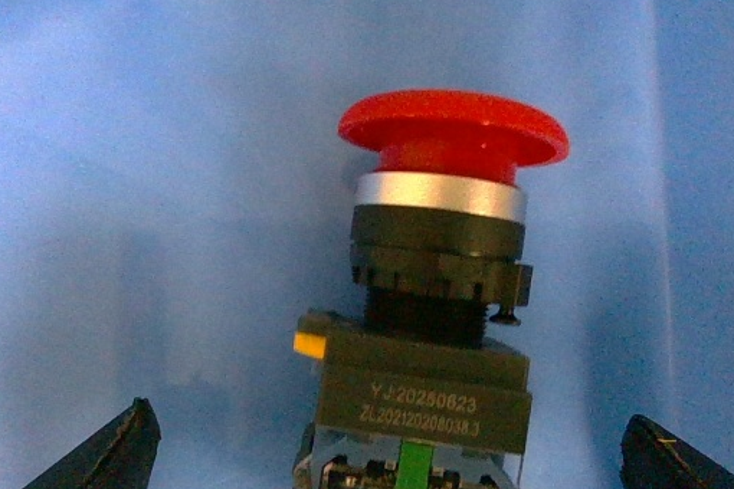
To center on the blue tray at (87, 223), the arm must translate left.
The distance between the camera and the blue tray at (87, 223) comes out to 4.8 in.
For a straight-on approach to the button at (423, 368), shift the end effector 0.2 in to the right and 0.6 in up.
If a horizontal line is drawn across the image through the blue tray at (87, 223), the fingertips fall below it.
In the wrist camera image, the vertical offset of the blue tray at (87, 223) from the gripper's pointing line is 0.8 in up.
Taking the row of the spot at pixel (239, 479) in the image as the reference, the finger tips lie above it.
